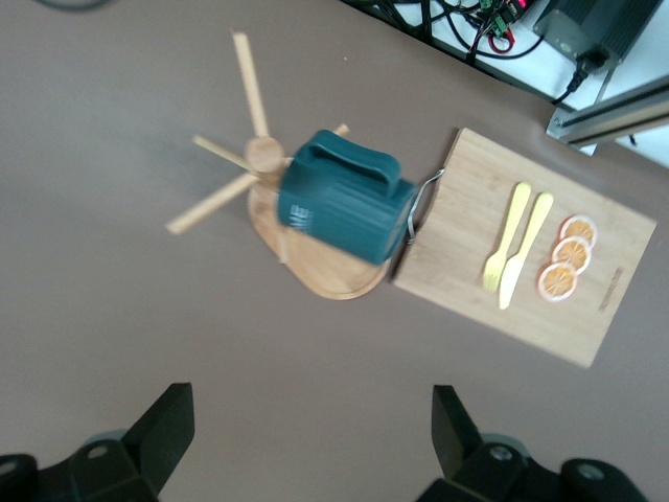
the spot at pixel (x=161, y=306) vs the spot at pixel (x=516, y=480) closest = spot at pixel (x=516, y=480)
the spot at pixel (x=184, y=166) depth from viewpoint (centimeters) = 54.0
measured depth of the spot at pixel (x=227, y=73) (centimeters) = 53.6
